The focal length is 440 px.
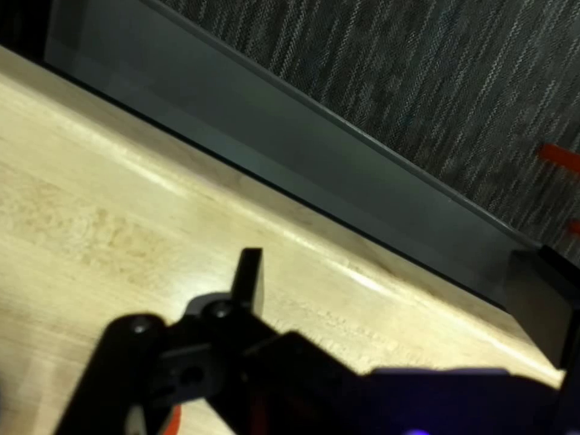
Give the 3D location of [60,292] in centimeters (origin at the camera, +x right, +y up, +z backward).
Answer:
(-9.5, -3.1, -18.7)

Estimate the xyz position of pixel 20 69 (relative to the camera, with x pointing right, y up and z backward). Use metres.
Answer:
(-0.101, 0.056, -0.171)

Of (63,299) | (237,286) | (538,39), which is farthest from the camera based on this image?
(538,39)

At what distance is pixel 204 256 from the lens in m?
0.185

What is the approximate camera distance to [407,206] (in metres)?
1.286

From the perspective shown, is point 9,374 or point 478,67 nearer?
point 9,374

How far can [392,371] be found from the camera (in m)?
0.096

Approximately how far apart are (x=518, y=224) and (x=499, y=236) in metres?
0.065

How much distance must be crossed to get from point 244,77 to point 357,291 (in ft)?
3.396

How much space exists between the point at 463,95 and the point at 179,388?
1224 millimetres

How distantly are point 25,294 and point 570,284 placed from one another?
20.1cm

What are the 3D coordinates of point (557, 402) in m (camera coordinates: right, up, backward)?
(0.046, -0.032, -0.074)

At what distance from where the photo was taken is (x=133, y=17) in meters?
1.081

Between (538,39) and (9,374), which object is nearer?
(9,374)

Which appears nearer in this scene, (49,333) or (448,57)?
(49,333)

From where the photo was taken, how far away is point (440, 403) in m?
0.084

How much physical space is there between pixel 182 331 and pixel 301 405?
4.4cm

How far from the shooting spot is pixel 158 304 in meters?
0.192

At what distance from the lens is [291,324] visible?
0.657 ft

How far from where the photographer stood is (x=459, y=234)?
4.356 ft

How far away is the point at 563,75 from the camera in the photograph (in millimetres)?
1161

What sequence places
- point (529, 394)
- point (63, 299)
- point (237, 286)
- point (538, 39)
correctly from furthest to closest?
point (538, 39) → point (63, 299) → point (237, 286) → point (529, 394)

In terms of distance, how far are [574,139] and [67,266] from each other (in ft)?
4.589
